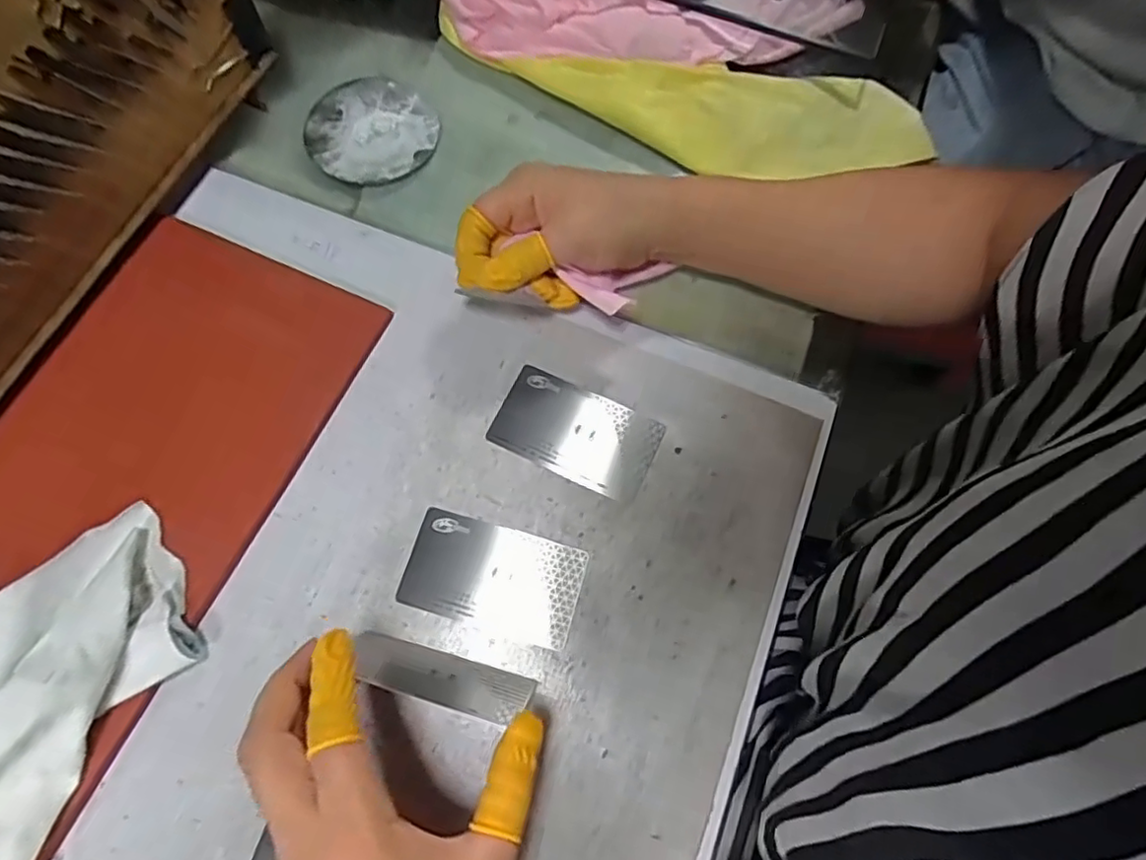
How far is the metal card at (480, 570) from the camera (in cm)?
31.3
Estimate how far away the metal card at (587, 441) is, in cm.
33.9
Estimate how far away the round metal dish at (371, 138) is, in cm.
40.0
